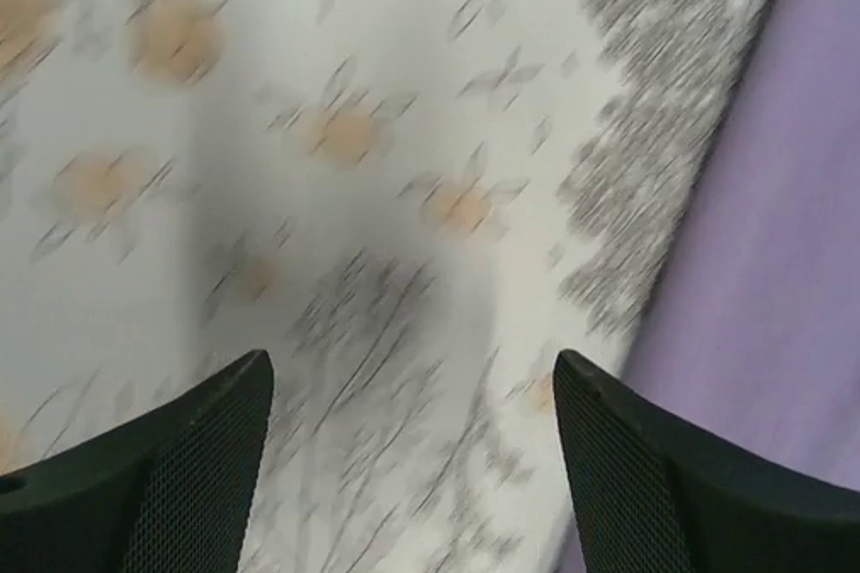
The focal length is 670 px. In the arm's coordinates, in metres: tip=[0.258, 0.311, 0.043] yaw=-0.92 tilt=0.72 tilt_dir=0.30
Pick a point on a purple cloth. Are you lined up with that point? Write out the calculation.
Purple cloth: at (799, 337)
Spot straight below the gripper: (383, 331)
Offset right in the picture ≈ 0.135 m
Offset up in the picture ≈ -0.012 m
Picture right, in the arm's axes = (cos(yaw), sin(yaw)) = (cos(-0.92), sin(-0.92)) = (0.606, -0.796)
Picture up, in the arm's axes = (-sin(yaw), cos(yaw)) = (0.796, 0.606)
Move = offset right × picture right + offset up × picture up = 0.135 × (0.606, -0.796) + (-0.012) × (0.796, 0.606) = (0.072, -0.115) m
Goal = tip + move = (0.258, 0.311) + (0.072, -0.115) = (0.330, 0.196) m
Distance to move = √(0.072² + (-0.115)²) = 0.136 m
Lined up (within 0.02 m)? 0.136 ≥ 0.02, so no
